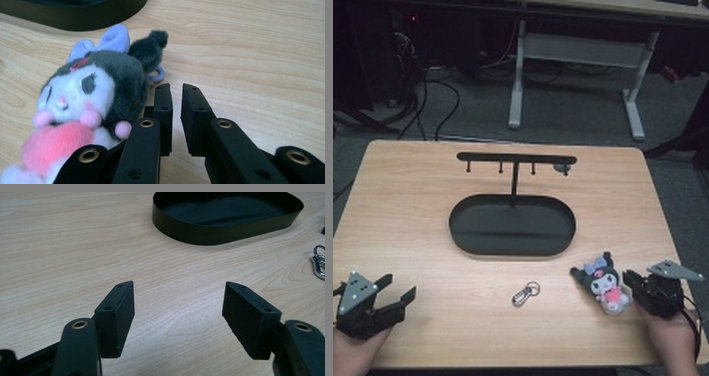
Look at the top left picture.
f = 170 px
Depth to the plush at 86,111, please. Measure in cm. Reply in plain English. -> From the viewpoint of this photo, the plush at 86,111 is 8.7 cm away.
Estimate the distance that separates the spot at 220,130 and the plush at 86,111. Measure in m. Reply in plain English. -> The distance separating the spot at 220,130 and the plush at 86,111 is roughly 0.067 m.
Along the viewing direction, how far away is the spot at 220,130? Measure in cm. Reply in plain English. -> The range from the camera to the spot at 220,130 is 6.6 cm.
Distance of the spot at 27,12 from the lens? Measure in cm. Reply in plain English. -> The range from the camera to the spot at 27,12 is 19.9 cm.
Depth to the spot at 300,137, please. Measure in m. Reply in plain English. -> Seen from the camera, the spot at 300,137 lies at a depth of 0.118 m.
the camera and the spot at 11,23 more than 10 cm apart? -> yes
